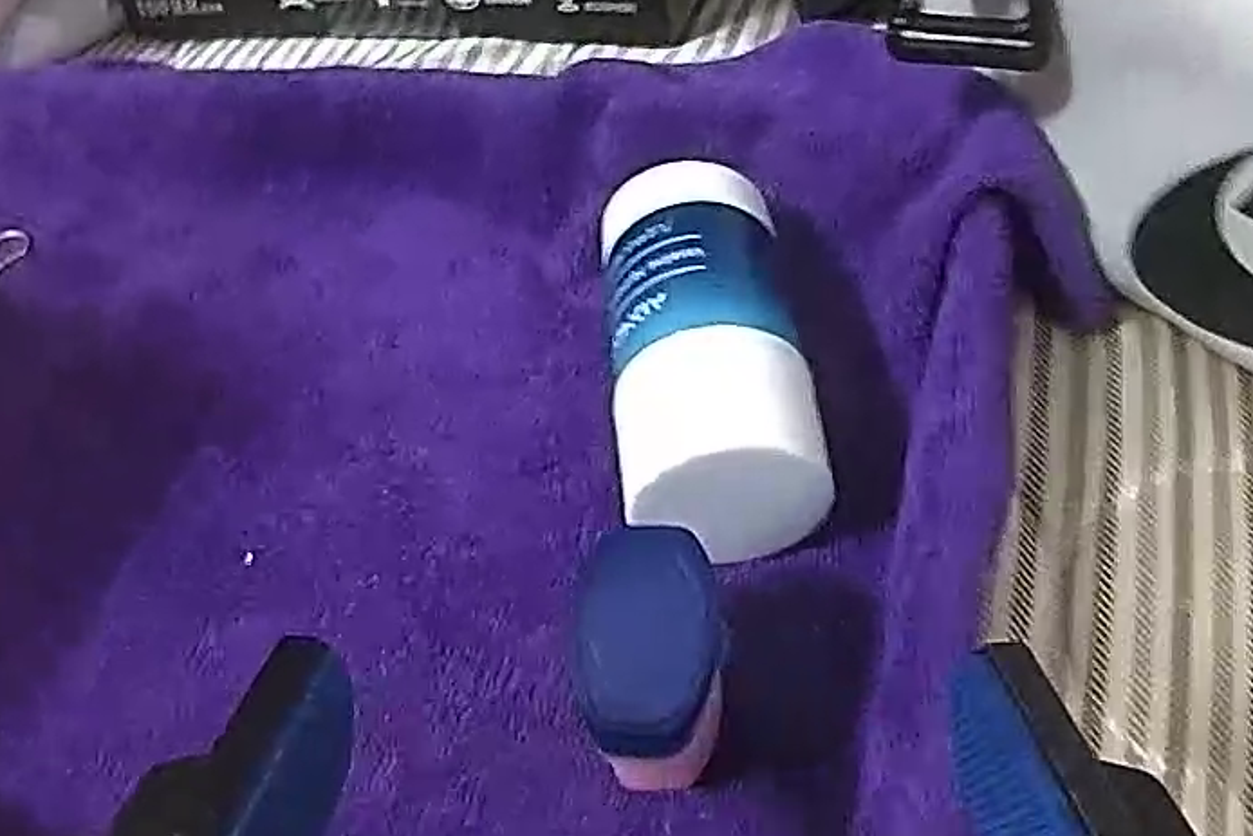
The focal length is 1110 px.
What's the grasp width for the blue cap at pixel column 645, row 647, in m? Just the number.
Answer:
0.021
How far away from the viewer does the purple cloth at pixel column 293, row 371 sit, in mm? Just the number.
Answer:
246
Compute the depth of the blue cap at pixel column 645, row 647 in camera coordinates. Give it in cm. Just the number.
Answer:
15.4
